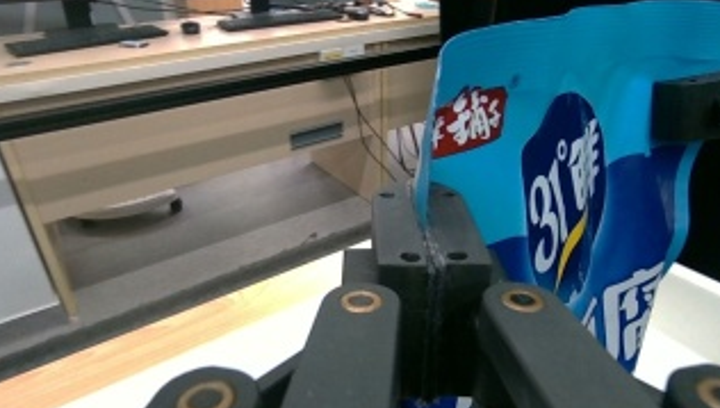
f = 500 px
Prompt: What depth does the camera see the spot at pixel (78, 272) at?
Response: 1.698 metres

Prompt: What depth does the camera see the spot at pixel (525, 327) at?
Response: 0.067 metres

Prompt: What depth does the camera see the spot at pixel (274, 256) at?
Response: 1.758 metres

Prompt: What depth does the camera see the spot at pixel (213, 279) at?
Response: 1.646 metres

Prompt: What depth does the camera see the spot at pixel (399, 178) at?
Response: 2.058 metres

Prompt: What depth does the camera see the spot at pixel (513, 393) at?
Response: 0.062 metres

